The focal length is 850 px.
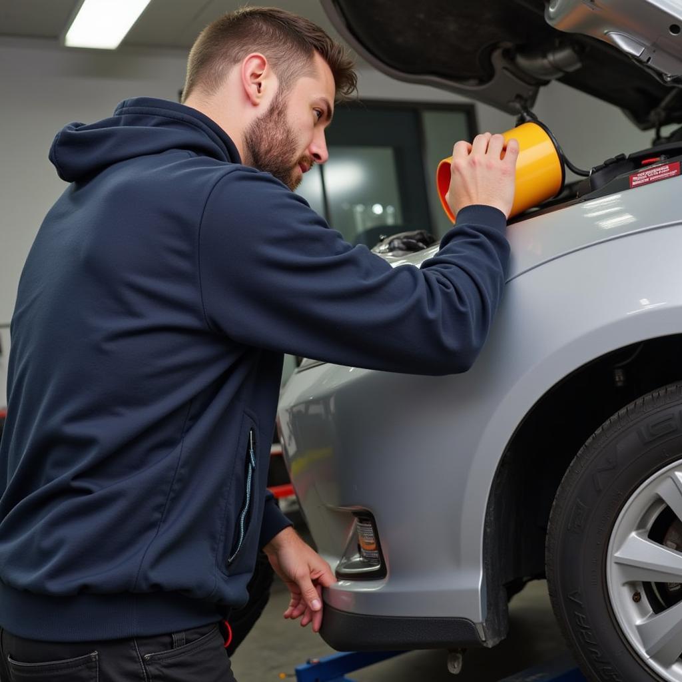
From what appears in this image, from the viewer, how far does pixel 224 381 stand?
1298 millimetres

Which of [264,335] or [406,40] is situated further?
[406,40]

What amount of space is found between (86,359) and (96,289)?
0.10 metres

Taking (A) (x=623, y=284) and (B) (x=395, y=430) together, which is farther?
(B) (x=395, y=430)

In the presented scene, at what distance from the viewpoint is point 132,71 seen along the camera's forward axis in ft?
24.2

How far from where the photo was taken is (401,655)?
8.80 ft

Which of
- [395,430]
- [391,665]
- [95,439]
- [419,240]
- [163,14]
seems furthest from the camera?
[163,14]

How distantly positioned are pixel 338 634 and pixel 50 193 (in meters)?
5.98

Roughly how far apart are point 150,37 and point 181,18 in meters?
0.46

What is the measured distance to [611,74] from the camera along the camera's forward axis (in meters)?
2.38

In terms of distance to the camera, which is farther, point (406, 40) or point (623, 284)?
point (406, 40)

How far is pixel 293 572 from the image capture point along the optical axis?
67.9 inches

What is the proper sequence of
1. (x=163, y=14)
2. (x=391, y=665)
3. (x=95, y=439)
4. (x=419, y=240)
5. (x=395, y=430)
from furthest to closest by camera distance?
(x=163, y=14)
(x=391, y=665)
(x=419, y=240)
(x=395, y=430)
(x=95, y=439)

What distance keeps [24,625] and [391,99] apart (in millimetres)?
7853

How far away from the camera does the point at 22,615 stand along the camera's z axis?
4.10 feet

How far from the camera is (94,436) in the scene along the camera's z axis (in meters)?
1.18

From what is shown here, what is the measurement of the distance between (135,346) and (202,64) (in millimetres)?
623

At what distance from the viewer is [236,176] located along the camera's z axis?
47.9 inches

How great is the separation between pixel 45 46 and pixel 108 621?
22.2 ft

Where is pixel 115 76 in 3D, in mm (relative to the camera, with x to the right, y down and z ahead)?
(-1939, -2277, 7281)

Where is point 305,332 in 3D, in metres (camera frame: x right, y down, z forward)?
(-0.05, -0.01, 1.24)

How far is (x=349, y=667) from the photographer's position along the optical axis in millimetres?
2172

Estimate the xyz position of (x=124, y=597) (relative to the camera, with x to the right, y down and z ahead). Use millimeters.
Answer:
(-307, 364, 1203)
